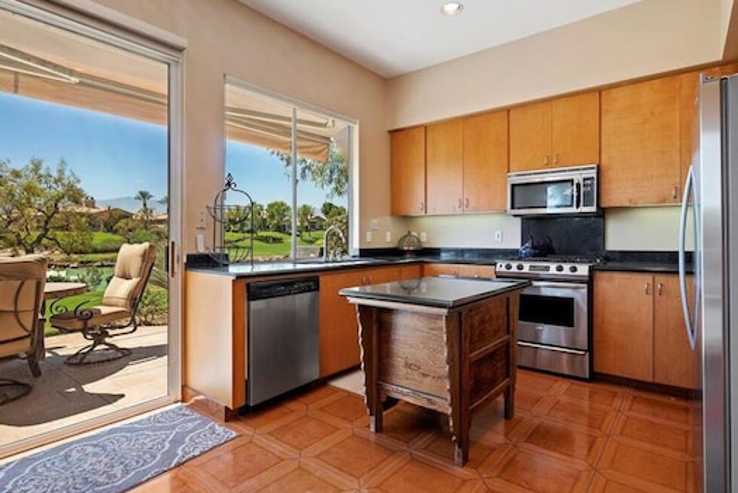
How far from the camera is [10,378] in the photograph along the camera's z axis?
2295 mm

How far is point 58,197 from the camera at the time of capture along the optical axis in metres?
2.40

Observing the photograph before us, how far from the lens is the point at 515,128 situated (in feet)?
12.7

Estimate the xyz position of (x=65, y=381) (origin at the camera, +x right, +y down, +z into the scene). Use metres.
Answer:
(-1.82, 0.81, 2.51)

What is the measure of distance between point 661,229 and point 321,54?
3.44 m

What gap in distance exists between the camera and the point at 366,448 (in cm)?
226

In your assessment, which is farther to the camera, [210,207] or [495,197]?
[495,197]

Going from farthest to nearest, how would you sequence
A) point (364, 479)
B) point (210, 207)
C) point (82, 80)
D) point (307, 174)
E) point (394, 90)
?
point (394, 90), point (307, 174), point (210, 207), point (82, 80), point (364, 479)

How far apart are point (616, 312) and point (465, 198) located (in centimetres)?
175

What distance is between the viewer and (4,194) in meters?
2.22

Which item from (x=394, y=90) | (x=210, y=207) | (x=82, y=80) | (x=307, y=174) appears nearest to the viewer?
(x=82, y=80)

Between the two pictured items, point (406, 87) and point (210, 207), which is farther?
point (406, 87)

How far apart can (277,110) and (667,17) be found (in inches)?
126

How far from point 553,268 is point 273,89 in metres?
2.81

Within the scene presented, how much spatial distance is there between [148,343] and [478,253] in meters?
3.18

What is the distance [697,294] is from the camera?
5.42ft

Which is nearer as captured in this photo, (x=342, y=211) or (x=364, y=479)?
(x=364, y=479)

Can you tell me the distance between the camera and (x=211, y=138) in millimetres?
3060

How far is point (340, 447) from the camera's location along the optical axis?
2.28m

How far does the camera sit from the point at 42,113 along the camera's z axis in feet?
7.65

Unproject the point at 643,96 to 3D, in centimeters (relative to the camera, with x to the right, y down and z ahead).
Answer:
(219, -120, 320)

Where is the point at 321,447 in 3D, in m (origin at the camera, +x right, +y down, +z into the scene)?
(-0.26, 1.12, 2.28)

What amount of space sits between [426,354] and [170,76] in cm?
254
